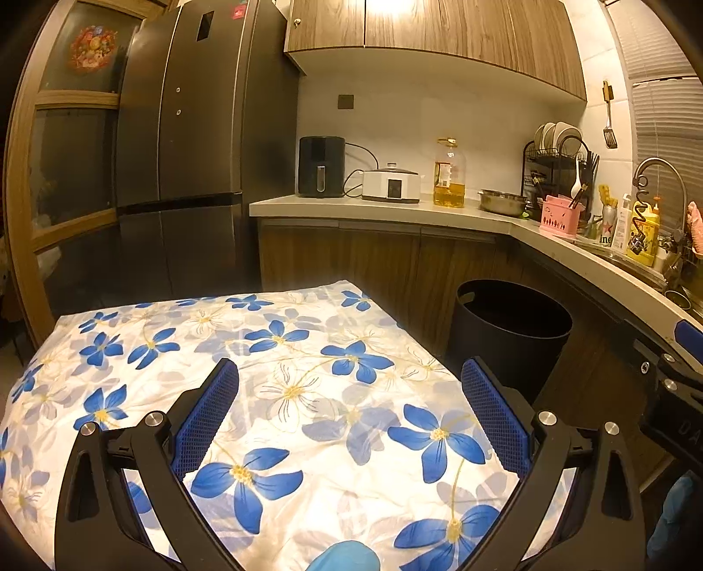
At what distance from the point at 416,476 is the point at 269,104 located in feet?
4.18

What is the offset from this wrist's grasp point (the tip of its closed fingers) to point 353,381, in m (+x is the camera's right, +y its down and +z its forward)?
(0.006, 0.084, 0.200)

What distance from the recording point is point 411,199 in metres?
1.14

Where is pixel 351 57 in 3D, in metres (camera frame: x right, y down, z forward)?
(0.012, -1.279, 1.108)

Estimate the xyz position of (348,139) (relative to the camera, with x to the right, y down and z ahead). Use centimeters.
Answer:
(-0.5, -79.5, 131.3)

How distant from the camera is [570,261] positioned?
0.50m

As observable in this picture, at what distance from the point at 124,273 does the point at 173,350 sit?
1.09 metres

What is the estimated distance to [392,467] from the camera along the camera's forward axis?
8.61 inches

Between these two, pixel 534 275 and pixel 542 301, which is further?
pixel 534 275

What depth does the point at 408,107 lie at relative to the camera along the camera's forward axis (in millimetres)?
1210

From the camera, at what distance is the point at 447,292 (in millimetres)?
1001

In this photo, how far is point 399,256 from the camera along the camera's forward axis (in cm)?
97.2

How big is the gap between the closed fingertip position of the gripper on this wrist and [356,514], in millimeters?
166

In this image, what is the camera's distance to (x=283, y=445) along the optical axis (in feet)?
0.76

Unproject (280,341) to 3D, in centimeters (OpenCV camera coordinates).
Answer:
(-10.4, 8.3, 39.8)

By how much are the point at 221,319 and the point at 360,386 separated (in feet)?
0.90

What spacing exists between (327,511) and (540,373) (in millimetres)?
354

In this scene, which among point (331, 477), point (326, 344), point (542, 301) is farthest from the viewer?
point (542, 301)

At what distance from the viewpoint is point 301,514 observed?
16.7cm

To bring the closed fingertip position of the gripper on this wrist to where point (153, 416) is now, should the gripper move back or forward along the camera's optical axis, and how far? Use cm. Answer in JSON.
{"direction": "back", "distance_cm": 6.9}

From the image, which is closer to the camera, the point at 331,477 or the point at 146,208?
the point at 331,477

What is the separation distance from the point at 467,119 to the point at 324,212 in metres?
1.02

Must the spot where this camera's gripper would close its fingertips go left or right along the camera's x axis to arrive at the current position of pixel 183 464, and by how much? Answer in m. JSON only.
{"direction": "left", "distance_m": 0.049}

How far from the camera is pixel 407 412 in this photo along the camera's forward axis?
284mm

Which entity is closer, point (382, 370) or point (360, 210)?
point (382, 370)

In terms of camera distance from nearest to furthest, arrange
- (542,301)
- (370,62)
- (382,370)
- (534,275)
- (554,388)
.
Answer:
(382,370) → (542,301) → (554,388) → (534,275) → (370,62)

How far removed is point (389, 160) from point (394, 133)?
0.526 ft
